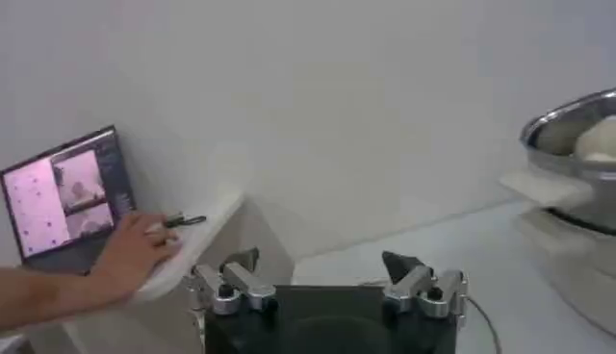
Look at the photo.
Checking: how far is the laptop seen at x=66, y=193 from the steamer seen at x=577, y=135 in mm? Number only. 1013
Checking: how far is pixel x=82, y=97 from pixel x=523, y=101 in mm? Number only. 956
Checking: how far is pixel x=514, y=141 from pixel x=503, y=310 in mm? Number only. 356
